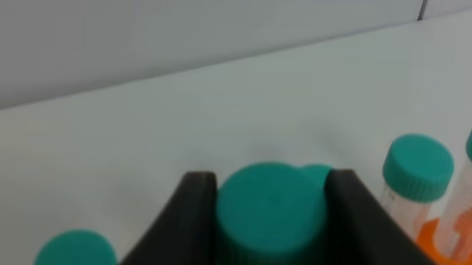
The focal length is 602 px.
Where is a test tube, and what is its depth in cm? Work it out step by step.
Pixel: (269, 222)
Edge pixels: (217, 232), (324, 233)
Span in pixels = sqrt((324 - 217)^2 + (233 - 232)^2) = 107 px
Physical span: about 1.8 cm
Depth = focal length * physical span / span in pixels = 602 * 1.8 / 107 = 10.1 cm
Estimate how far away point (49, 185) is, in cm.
33.9
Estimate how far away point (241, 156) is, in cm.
36.6
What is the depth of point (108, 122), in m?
0.381
